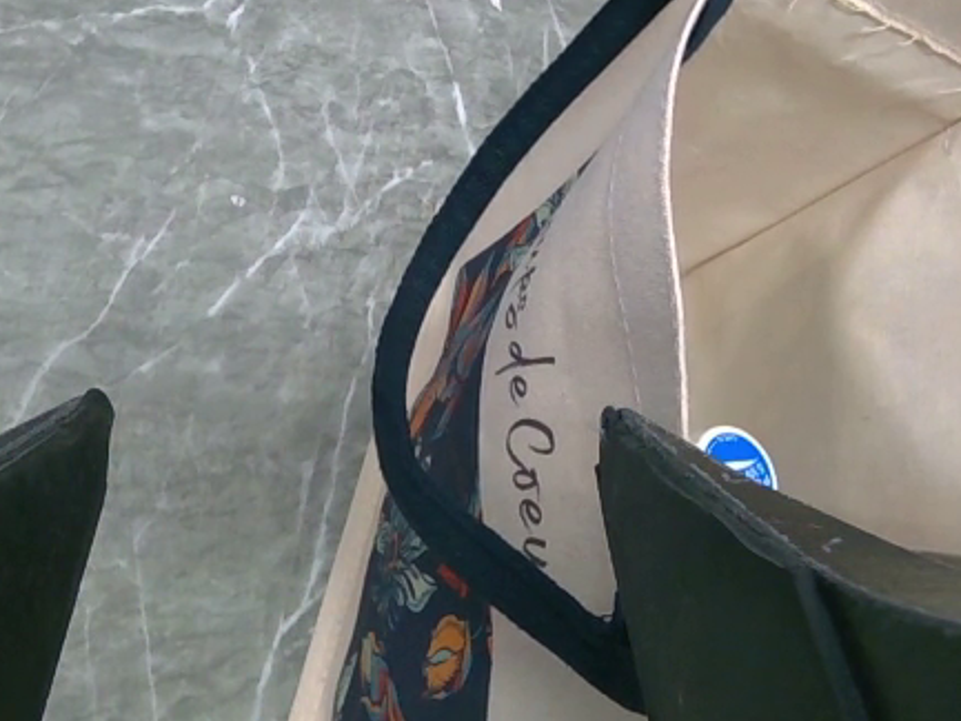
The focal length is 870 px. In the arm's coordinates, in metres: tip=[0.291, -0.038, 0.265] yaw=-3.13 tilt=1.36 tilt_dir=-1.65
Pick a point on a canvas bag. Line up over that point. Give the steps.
Canvas bag: at (804, 236)
Going straight down, the gripper lands at: (137, 607)
Error right in the picture ≈ 0.258 m
Error up in the picture ≈ 0.163 m
Picture right, in the arm's axes = (cos(yaw), sin(yaw)) = (cos(-3.13), sin(-3.13)) = (-1.000, -0.012)
Picture up, in the arm's axes = (-sin(yaw), cos(yaw)) = (0.012, -1.000)
Move = error right × picture right + error up × picture up = 0.258 × (-1.000, -0.012) + 0.163 × (0.012, -1.000) = (-0.256, -0.166) m
Target = tip + move = (0.291, -0.038) + (-0.256, -0.166) = (0.035, -0.204) m
Distance to move = √((-0.256)² + (-0.166)²) = 0.305 m
Lined up already (within 0.02 m)? 0.305 ≥ 0.02, so no
